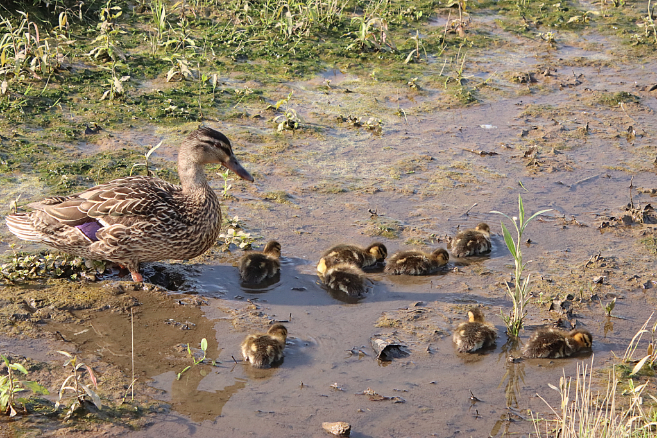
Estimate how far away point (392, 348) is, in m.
9.758
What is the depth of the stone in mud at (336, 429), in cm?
821.1
